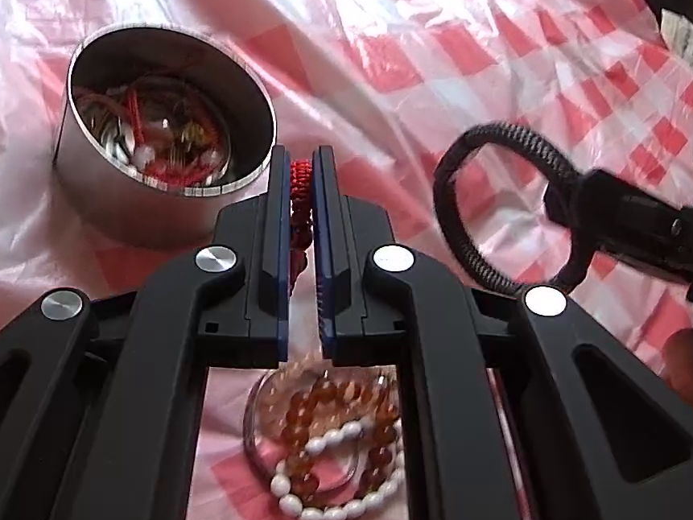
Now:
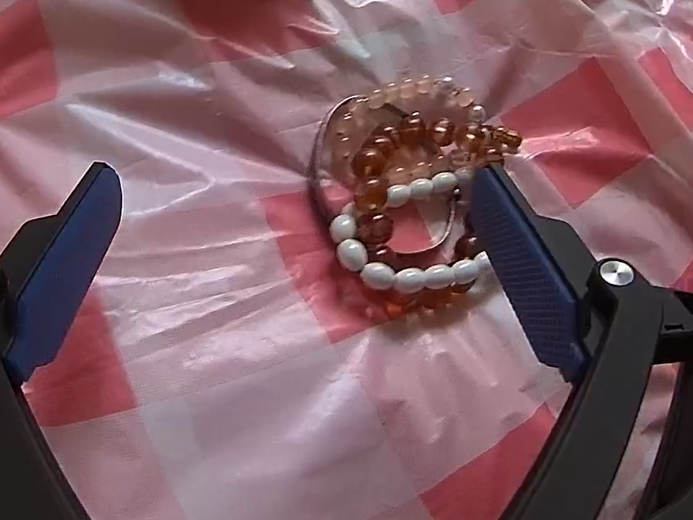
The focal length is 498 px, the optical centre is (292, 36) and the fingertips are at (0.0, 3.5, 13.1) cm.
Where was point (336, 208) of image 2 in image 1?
[269, 462]
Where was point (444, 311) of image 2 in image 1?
out of view
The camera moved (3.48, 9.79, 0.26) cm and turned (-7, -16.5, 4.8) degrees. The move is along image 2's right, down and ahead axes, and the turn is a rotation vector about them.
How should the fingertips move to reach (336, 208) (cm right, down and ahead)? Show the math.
Match in image 1: (269, 462)
Lens distortion: too large to triangulate
Depth ≈ 15.9 cm
Right of the camera ≈ 1.5 cm
Down from the camera ≈ 5.7 cm
Offset = (right, down, depth) − fingertips = (1.5, 5.7, 15.9) − (0.0, 3.5, 13.1) = (1.5, 2.2, 2.8) cm
Between the fingers? no
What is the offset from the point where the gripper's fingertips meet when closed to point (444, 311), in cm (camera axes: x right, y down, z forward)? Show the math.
Match in image 1: out of view, so can't triangulate
Depth ≈ 13.8 cm
Right of the camera ≈ 4.9 cm
Down from the camera ≈ 8.9 cm
Offset = (right, down, depth) − fingertips = (4.9, 8.9, 13.8) − (0.0, 3.5, 13.1) = (4.9, 5.4, 0.7) cm
Between the fingers? no
